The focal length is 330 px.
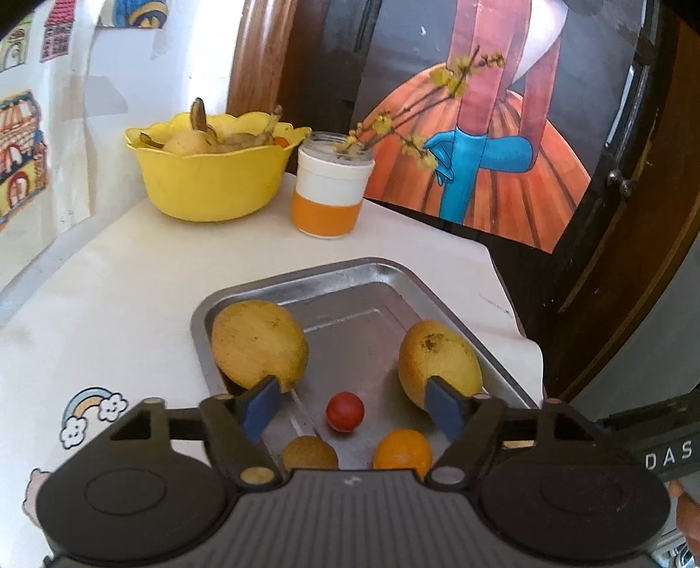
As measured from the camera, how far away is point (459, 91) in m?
0.221

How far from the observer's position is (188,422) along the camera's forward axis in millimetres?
82

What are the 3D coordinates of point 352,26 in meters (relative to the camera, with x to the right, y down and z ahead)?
(0.001, -0.533, 0.457)

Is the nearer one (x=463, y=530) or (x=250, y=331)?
(x=463, y=530)

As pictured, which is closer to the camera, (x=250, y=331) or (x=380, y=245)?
(x=250, y=331)

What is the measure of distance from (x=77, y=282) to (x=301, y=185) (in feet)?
0.828

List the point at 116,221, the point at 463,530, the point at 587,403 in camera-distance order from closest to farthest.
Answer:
the point at 463,530 < the point at 116,221 < the point at 587,403

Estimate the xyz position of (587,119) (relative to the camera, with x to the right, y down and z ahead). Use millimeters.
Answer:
(549, -427, 514)

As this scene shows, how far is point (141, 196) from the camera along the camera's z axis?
0.345 metres

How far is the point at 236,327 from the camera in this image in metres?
0.179

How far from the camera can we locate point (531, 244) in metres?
0.747

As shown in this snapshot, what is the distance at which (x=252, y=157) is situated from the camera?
0.270 metres

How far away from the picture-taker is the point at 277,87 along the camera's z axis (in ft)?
1.228

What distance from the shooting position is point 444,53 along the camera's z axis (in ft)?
1.570

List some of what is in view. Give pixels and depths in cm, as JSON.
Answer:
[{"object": "scalloped yellow bowl", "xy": [210, 184], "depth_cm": 27.6}, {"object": "brownish round fruit", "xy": [309, 453], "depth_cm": 15.5}, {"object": "large yellow fruit", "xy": [259, 345], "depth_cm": 17.3}, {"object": "small red fruit", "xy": [344, 412], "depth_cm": 18.5}, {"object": "white-and-orange jar", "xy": [330, 192], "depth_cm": 32.3}, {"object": "orange", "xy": [403, 449], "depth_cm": 16.0}]

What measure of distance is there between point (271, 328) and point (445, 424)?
10.8 centimetres

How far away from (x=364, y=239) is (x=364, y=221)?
0.158 ft

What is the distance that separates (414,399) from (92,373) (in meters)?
0.225
